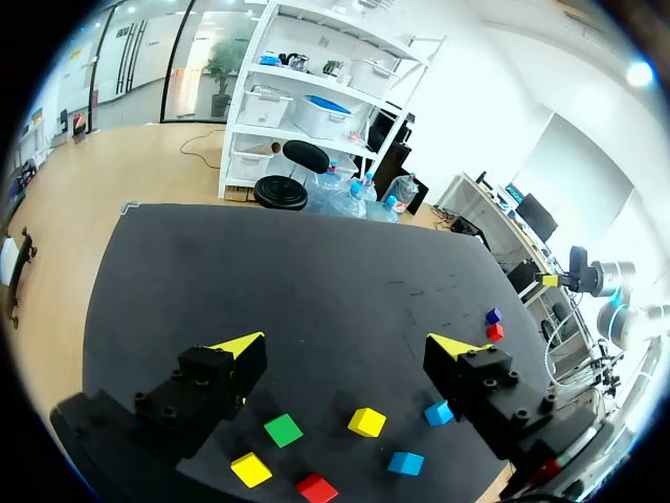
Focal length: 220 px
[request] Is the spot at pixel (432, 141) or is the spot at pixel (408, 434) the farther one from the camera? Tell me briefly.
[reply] Probably the spot at pixel (432, 141).
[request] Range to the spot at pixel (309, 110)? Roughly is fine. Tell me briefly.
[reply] Roughly 119 centimeters from the viewpoint.
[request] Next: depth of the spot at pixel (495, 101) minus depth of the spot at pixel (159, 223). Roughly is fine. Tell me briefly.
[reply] Around 138 centimeters deeper.
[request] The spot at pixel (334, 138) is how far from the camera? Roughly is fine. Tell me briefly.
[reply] 137 centimeters or so.
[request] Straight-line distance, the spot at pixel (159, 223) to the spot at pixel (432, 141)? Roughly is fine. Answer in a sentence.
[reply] They're about 252 centimeters apart.
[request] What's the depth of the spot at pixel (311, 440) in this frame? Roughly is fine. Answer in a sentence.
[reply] It's roughly 19 centimeters from the lens.
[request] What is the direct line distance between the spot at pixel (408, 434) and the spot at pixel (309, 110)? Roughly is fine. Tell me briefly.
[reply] Around 157 centimeters, point to point.
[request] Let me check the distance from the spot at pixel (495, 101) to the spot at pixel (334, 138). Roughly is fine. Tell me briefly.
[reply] Somewhere around 215 centimeters.
